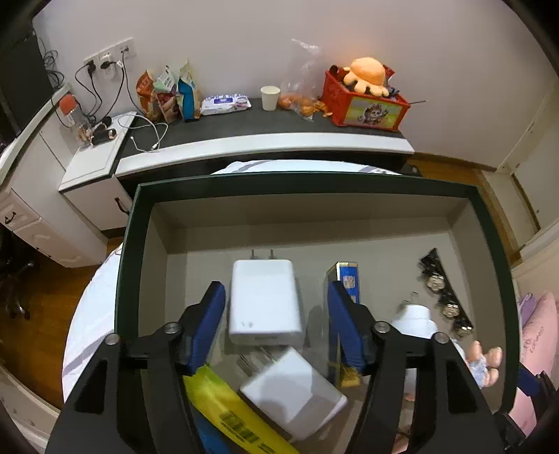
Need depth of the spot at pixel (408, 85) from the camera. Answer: 771 mm
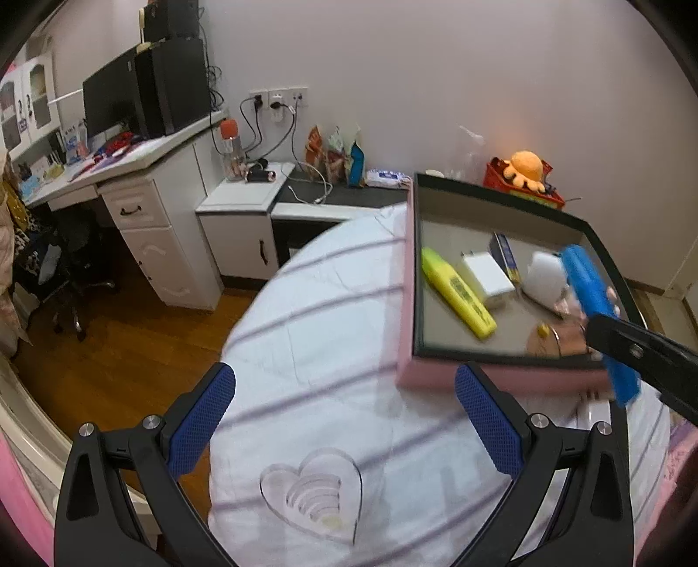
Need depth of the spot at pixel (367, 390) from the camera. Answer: 184 mm
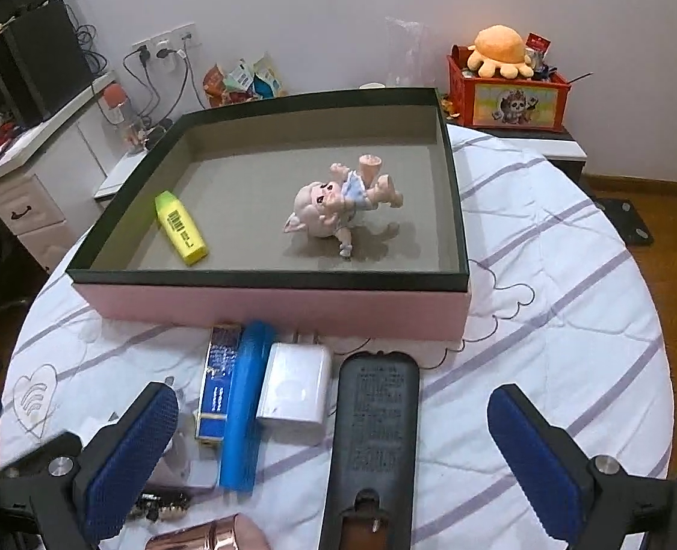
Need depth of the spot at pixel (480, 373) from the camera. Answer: 198 mm
